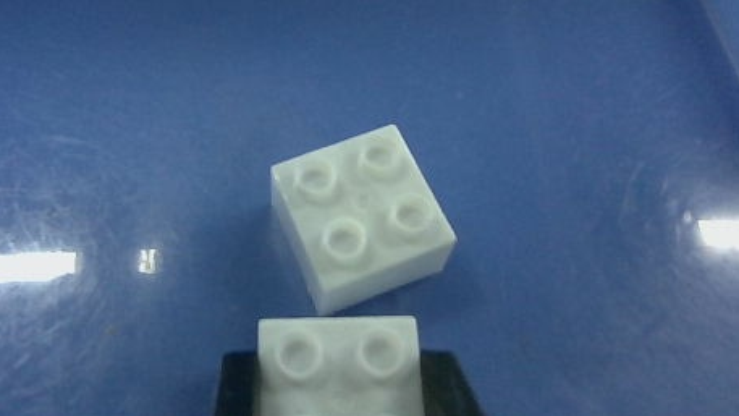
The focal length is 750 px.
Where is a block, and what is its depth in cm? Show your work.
Location: (364, 224)
Edges: (334, 144), (390, 289)
Size in pixels = √((390 − 334)² + (289 − 144)²) = 155 px
Actual size ≈ 3.5 cm
Depth = focal length × actual size ÷ size in pixels = 750 × 3.5 ÷ 155 = 16.9 cm
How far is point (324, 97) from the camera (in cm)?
20.6
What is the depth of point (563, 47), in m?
0.216
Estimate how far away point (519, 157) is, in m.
0.197
